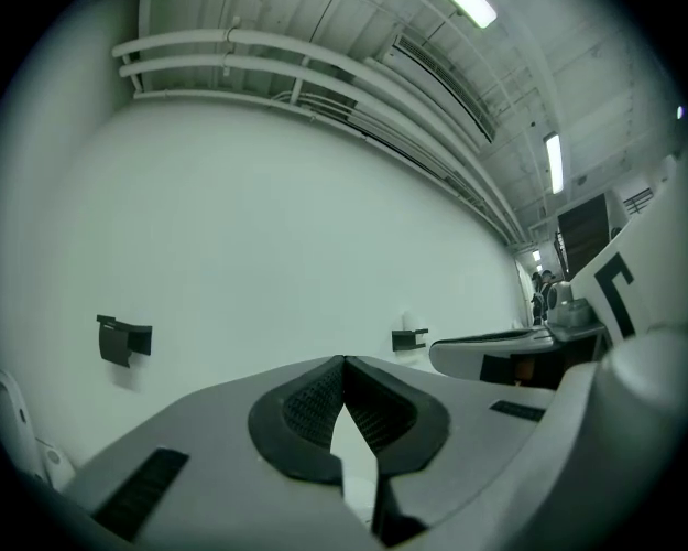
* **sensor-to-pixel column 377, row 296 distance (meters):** 0.808
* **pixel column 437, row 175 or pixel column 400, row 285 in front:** pixel column 400, row 285
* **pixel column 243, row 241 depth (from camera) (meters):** 0.599
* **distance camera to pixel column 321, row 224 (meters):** 0.784
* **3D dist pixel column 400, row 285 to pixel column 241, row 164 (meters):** 1.067
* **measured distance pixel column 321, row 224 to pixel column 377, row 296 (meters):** 0.449
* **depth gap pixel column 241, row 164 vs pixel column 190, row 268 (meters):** 0.191
